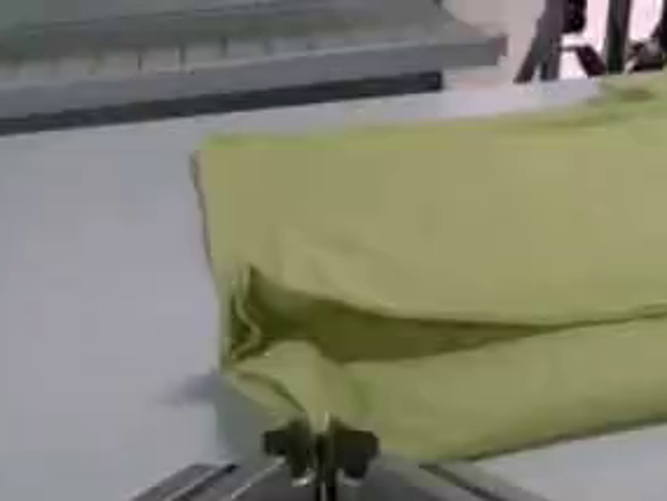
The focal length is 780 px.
Which has the larger depth value, point (202, 368) or point (157, 76)?
Out of point (202, 368) and point (157, 76), the one further from the camera is point (157, 76).

Which has the larger depth value, point (270, 36) or point (125, 474)?
Out of point (270, 36) and point (125, 474), the one further from the camera is point (270, 36).

Which has the larger depth value, point (394, 66) or point (331, 165)?
Out of point (394, 66) and point (331, 165), the one further from the camera is point (394, 66).

how far away is point (572, 183) from the camera in this shot
A rough figure will do.
The distance from the camera to point (572, 183) is 41 cm.

So how far is point (157, 76) from point (394, 66)? A rough figure will do.
Straight-line distance, point (157, 76) to point (394, 66): 31 cm.

